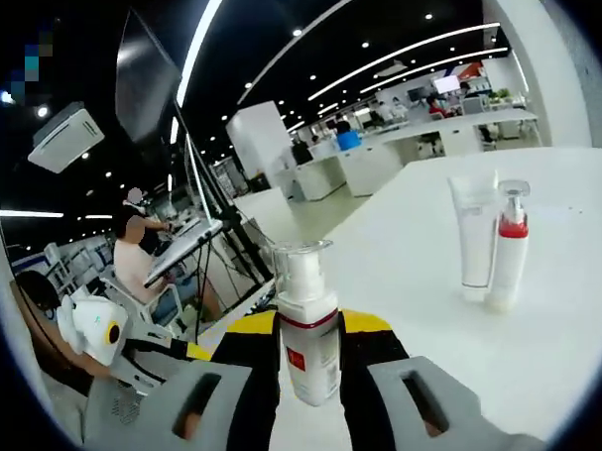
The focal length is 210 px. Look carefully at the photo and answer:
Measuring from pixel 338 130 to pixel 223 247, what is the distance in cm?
432.8

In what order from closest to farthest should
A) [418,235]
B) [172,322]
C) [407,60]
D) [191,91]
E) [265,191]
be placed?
[418,235], [172,322], [265,191], [191,91], [407,60]

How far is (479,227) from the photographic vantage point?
0.526 feet

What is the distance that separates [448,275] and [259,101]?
531.2cm

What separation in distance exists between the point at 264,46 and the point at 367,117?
11.889ft

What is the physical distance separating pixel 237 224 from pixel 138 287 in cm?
102.7

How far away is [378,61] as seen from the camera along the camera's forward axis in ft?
12.318

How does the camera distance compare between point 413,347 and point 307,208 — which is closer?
point 413,347

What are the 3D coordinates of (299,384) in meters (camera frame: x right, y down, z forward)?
(-0.002, 0.102, 0.106)

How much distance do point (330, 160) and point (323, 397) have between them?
3.939 meters

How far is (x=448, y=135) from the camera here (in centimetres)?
159.1

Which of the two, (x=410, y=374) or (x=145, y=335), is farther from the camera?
(x=145, y=335)

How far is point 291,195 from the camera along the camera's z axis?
462.4cm

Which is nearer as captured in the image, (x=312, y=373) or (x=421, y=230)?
(x=312, y=373)

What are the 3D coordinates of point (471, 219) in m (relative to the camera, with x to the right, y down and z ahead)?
(0.178, -0.005, 0.166)

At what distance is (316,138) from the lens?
515.0 cm

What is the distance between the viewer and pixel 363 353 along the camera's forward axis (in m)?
0.068

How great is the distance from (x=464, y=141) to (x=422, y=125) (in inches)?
53.63

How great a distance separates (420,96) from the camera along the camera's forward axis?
397.1 centimetres

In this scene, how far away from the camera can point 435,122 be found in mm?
2379

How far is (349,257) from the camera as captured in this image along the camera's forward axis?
47.0 centimetres

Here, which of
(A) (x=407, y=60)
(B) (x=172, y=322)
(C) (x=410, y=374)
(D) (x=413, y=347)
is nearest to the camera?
(C) (x=410, y=374)

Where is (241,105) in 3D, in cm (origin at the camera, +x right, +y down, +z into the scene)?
(-142.4, -281.0, 422.4)
